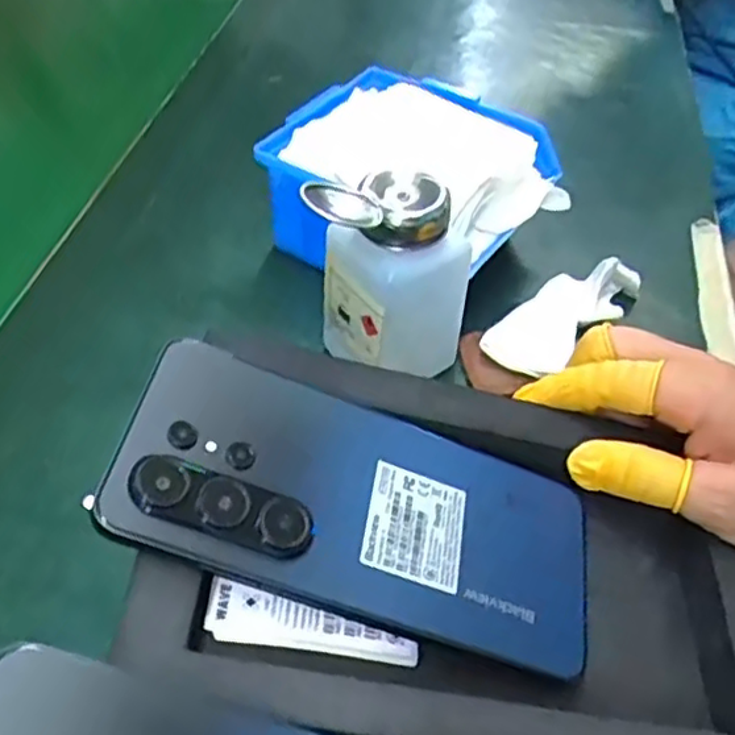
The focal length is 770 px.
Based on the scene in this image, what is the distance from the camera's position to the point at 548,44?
27.50 inches

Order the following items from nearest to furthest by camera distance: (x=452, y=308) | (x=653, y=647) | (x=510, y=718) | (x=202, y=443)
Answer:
(x=510, y=718) < (x=202, y=443) < (x=653, y=647) < (x=452, y=308)

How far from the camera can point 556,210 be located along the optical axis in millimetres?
431

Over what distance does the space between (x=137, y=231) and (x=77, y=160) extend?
77.0 cm

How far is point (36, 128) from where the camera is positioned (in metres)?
1.12

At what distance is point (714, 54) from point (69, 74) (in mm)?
850

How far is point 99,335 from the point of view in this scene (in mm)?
412

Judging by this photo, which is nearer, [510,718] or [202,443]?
[510,718]

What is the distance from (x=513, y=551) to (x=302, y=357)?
0.16m

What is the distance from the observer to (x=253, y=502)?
9.65 inches

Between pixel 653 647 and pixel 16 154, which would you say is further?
pixel 16 154

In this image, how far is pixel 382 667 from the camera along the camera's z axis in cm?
25.5

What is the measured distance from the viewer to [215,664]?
223mm

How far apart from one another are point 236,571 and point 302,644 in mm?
38

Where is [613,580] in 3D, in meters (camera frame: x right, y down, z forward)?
(0.094, 0.081, 0.297)

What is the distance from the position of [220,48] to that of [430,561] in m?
0.53

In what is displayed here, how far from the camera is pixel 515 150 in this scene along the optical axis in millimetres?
462

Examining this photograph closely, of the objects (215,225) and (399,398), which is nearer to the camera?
(399,398)

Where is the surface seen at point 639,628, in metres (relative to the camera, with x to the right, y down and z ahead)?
(0.101, 0.097, 0.287)

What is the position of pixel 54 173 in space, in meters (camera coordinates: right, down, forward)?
(-0.473, -0.293, 1.170)

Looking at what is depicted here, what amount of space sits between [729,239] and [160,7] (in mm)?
828

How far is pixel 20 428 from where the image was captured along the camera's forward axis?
36.6cm

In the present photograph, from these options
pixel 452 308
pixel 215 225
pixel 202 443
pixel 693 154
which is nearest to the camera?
pixel 202 443
